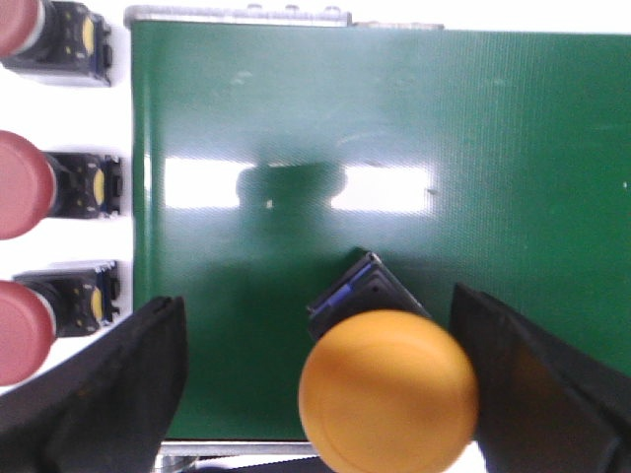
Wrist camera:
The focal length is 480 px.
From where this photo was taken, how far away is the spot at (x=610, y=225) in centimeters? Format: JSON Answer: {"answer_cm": 17.9}
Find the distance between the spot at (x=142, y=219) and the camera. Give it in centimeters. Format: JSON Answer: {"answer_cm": 17.5}
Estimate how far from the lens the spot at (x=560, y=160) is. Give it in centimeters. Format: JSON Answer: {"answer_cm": 17.7}
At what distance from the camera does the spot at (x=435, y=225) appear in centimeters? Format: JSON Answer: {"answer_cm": 17.8}
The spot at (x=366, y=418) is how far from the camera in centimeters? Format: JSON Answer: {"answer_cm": 10.6}
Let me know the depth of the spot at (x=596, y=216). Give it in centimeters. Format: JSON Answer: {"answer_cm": 17.9}
